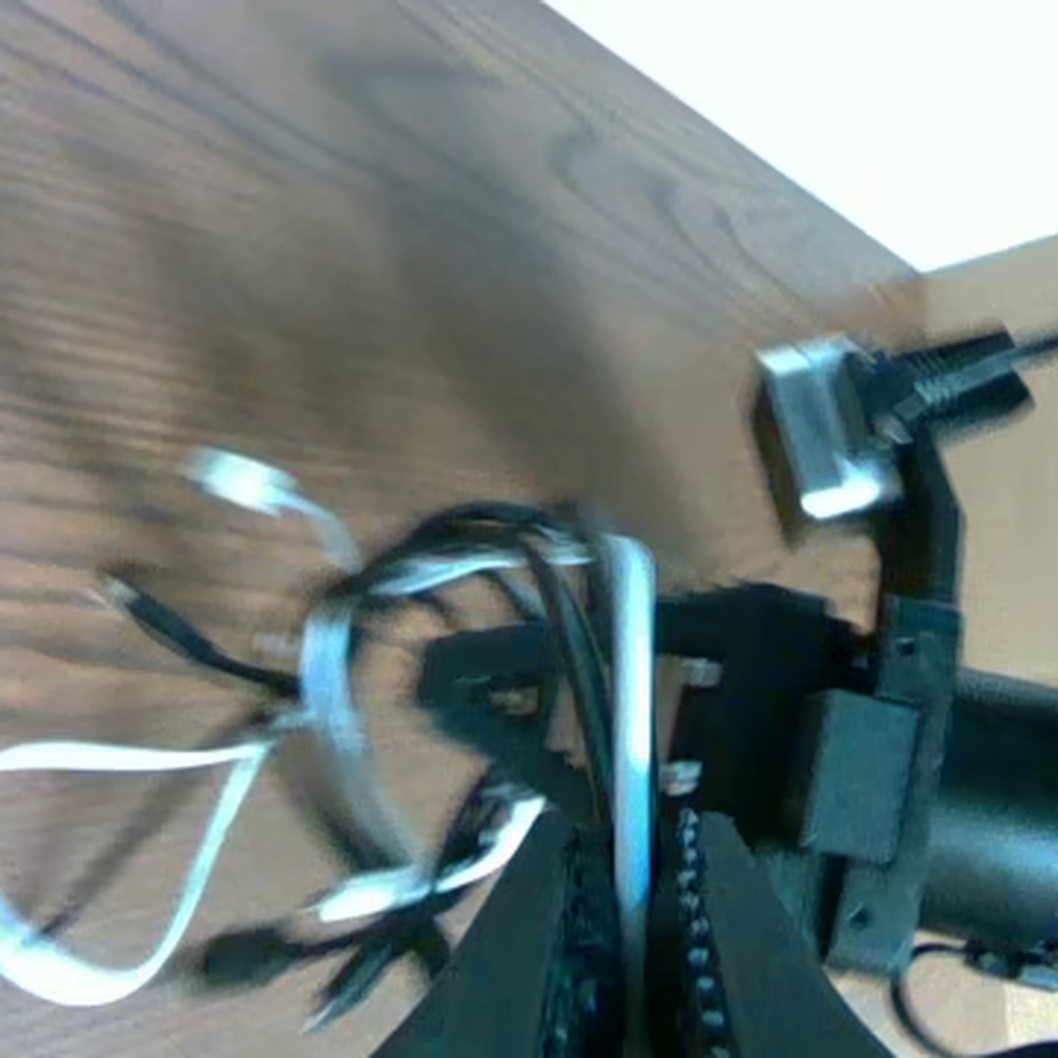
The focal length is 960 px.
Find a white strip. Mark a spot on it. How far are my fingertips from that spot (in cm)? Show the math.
Where the fingertips would meet: pixel (629, 868), depth ≈ 9.5 cm
White strip: pixel (7, 941), depth ≈ 25.6 cm
Forward = object depth - fingertip depth = 25.6 - 9.5 = 16.1 cm
Right of the fingertips ≈ -17.0 cm
Down from the fingertips ≈ 7.8 cm
Total distance = √(forward² + right² + down²) = √(16.1² + (-17.0)² + 7.8²) = 24.7 cm
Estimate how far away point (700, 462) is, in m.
0.579
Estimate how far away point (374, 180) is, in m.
0.399
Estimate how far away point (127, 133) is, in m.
0.314
